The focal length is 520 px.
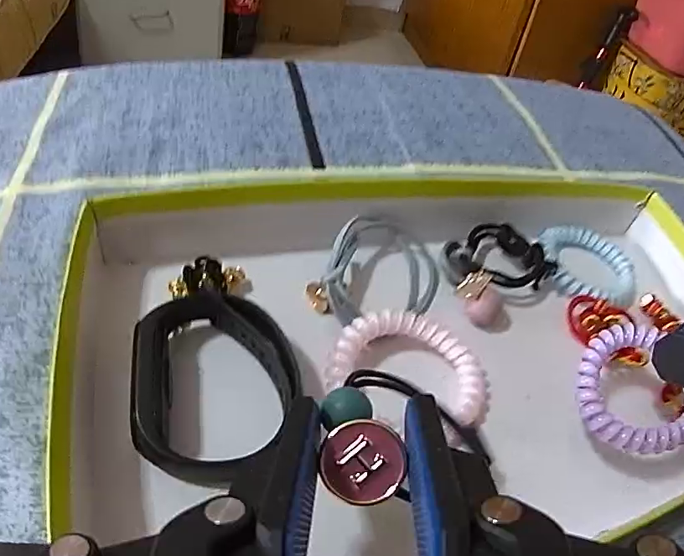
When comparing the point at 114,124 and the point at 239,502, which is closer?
the point at 239,502

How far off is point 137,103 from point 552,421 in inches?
10.71

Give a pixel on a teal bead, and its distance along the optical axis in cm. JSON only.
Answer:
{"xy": [343, 408], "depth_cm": 12.2}

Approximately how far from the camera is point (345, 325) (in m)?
0.189

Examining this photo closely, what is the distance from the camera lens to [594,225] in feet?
0.821

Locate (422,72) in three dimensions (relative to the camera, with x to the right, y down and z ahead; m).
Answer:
(0.057, -0.147, 0.346)

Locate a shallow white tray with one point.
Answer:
(534, 498)

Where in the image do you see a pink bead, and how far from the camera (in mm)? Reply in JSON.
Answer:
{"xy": [484, 311], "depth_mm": 194}

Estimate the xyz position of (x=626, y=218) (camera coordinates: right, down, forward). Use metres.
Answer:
(0.158, -0.033, 0.254)

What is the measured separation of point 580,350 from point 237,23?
4.583ft

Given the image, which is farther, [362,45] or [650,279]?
[362,45]

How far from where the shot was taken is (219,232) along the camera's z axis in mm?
199

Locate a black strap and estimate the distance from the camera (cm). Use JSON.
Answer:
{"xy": [208, 371], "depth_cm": 17.1}

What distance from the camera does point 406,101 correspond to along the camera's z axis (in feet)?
1.027

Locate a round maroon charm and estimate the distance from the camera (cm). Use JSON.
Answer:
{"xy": [360, 459], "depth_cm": 11.3}

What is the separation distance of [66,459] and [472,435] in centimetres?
12.9

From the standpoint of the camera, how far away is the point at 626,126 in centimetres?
36.2

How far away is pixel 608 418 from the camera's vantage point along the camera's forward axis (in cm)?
15.6

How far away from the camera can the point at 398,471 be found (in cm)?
11.1

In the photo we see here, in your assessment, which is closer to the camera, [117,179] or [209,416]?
[209,416]

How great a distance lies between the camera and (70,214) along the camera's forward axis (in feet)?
0.689

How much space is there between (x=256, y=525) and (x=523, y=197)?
0.640 ft
